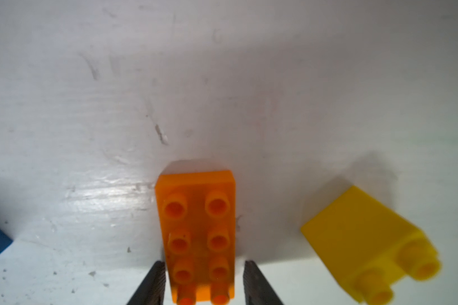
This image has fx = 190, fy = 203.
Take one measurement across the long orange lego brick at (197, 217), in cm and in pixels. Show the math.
Actual size: about 6.0 cm
Edges: (194, 172), (203, 301)
Apparent size = sqrt((203 - 194)^2 + (301 - 172)^2) = 129 px
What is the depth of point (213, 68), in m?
0.068
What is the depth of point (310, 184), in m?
0.088
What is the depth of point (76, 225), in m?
0.089
